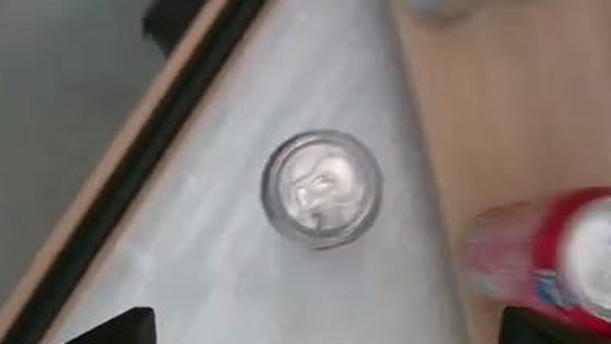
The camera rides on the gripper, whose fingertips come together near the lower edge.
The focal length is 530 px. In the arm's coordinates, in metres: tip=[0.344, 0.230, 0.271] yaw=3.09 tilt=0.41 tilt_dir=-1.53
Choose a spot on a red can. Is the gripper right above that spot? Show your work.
Red can: pixel (585, 255)
Spot straight below the gripper: (306, 287)
Error right in the image ≈ 0.114 m
Error up in the image ≈ 0.018 m
Image right, in the arm's axes = (cos(yaw), sin(yaw)) = (cos(3.09), sin(3.09)) = (-0.999, 0.052)
Image up, in the arm's axes = (-sin(yaw), cos(yaw)) = (-0.052, -0.999)
Move = error right · image right + error up · image up = 0.114 · (-0.999, 0.052) + 0.018 · (-0.052, -0.999) = (-0.115, -0.012) m
Goal = tip + move = (0.344, 0.230) + (-0.115, -0.012) = (0.229, 0.218) m
Length of the move = √((-0.115)² + (-0.012)²) = 0.116 m
Lined up (within 0.02 m)? 0.116 ≥ 0.02, so no
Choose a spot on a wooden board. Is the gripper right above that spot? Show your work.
Wooden board: pixel (567, 85)
Spot straight below the gripper: (306, 287)
Error right in the image ≈ 0.170 m
Error up in the image ≈ 0.132 m
Image right, in the arm's axes = (cos(yaw), sin(yaw)) = (cos(3.09), sin(3.09)) = (-0.999, 0.052)
Image up, in the arm's axes = (-sin(yaw), cos(yaw)) = (-0.052, -0.999)
Move = error right · image right + error up · image up = 0.170 · (-0.999, 0.052) + 0.132 · (-0.052, -0.999) = (-0.177, -0.123) m
Goal = tip + move = (0.344, 0.230) + (-0.177, -0.123) = (0.167, 0.107) m
Length of the move = √((-0.177)² + (-0.123)²) = 0.216 m
Lined up (within 0.02 m)? 0.216 ≥ 0.02, so no
